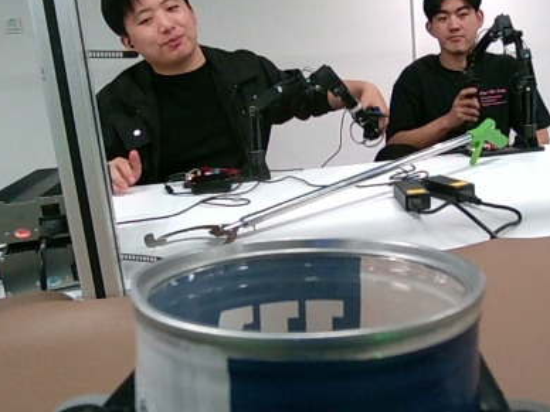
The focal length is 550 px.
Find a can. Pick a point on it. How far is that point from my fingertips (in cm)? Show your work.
Where the fingertips would meet: at (319, 387), depth: about 16.4 cm
Can: at (308, 368), depth: about 8.6 cm
Ahead = object depth - fingertip depth = 8.6 - 16.4 = -7.8 cm
Right of the fingertips: about 0.3 cm
Down from the fingertips: about -3.2 cm
Distance = sqrt(ahead^2 + right^2 + down^2) = sqrt((-7.8)^2 + 0.3^2 + (-3.2)^2) = 8.4 cm
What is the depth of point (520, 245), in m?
0.717
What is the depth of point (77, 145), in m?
0.558
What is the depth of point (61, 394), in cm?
44.4
